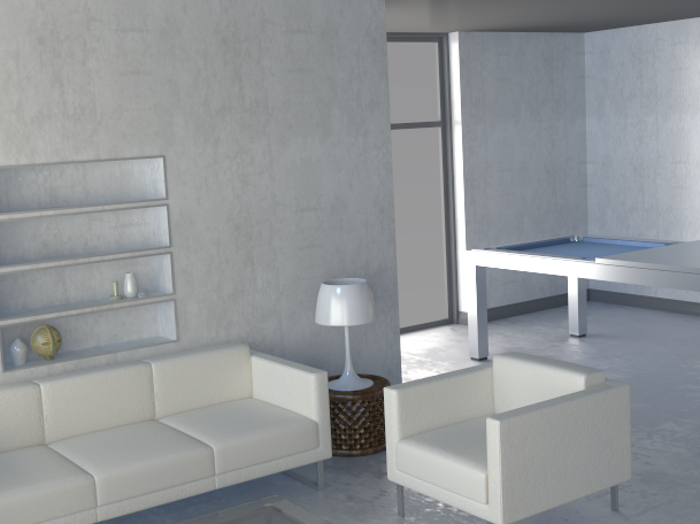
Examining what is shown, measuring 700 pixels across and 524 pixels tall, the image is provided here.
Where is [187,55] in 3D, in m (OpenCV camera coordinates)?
(-0.85, -1.08, 5.31)

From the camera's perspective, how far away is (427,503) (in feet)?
15.7

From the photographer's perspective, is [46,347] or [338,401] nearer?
[46,347]

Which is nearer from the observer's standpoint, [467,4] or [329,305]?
[329,305]

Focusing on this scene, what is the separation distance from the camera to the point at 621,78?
30.0ft

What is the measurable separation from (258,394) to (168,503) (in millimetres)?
767

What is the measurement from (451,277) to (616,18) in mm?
2531

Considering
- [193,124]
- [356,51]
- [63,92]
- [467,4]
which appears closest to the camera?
[63,92]

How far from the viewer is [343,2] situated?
586 cm

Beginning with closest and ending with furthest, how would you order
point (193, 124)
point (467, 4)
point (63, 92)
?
1. point (63, 92)
2. point (193, 124)
3. point (467, 4)

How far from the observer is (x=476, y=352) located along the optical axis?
297 inches

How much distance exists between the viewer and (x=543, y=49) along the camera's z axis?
9.12m

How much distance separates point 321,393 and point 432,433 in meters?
0.65

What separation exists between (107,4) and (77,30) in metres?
0.21

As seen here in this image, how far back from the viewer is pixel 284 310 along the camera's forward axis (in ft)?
19.0

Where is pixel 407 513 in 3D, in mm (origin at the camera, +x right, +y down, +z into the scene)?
(263, 1153, 4681)

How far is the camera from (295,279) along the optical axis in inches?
229

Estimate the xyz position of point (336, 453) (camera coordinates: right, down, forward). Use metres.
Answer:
(-0.08, 1.04, 5.52)

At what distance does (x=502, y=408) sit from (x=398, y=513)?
0.71 metres

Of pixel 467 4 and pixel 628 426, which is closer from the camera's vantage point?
pixel 628 426

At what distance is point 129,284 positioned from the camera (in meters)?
5.31

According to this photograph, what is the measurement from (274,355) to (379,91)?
168cm

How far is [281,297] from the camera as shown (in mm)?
5764
